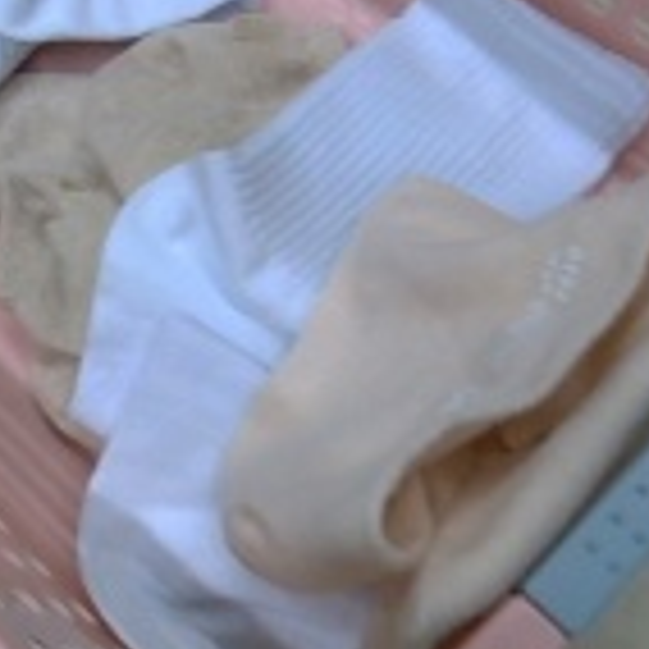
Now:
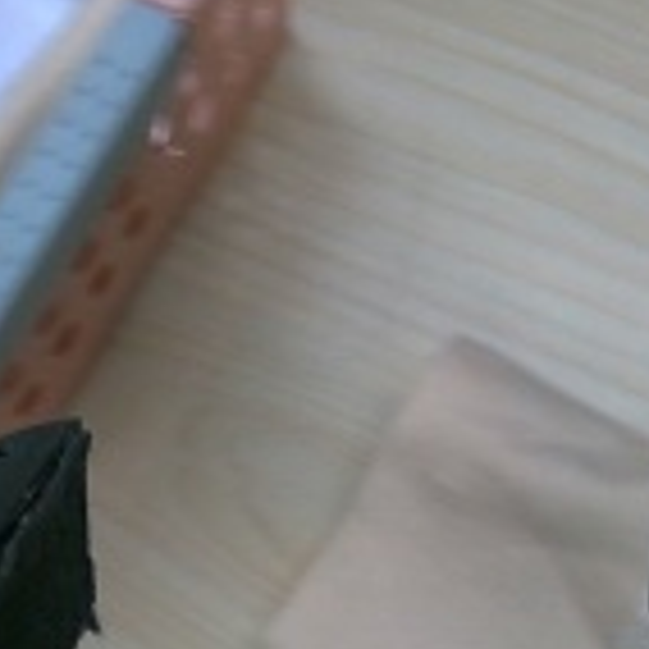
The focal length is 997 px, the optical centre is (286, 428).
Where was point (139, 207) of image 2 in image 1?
out of view
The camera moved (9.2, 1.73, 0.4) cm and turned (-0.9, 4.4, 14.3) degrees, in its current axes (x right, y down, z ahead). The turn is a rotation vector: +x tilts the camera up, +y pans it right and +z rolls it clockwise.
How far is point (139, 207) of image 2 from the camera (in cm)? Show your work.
Same point in image 1: out of view, so can't triangulate
Depth: about 21.4 cm
